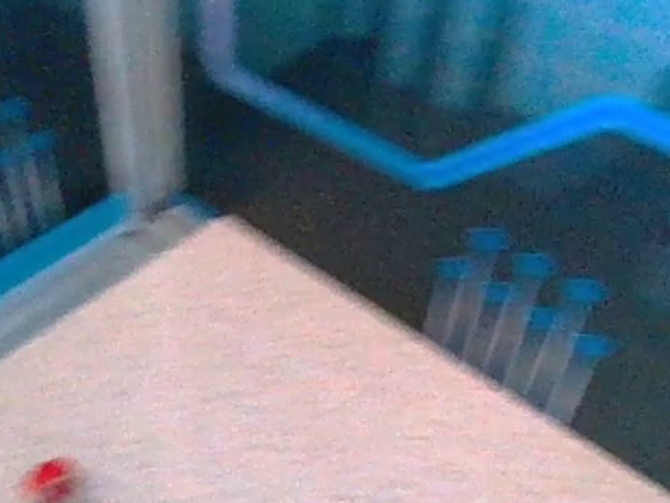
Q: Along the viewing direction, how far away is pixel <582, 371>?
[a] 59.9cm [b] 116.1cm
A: a
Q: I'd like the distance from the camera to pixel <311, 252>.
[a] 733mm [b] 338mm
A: a
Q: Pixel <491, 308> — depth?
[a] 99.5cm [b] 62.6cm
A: b
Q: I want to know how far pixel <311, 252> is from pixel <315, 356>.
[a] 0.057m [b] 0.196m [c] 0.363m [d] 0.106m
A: d
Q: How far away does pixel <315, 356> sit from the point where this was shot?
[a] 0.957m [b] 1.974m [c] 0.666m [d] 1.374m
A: c
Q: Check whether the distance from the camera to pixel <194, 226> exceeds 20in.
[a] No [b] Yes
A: b
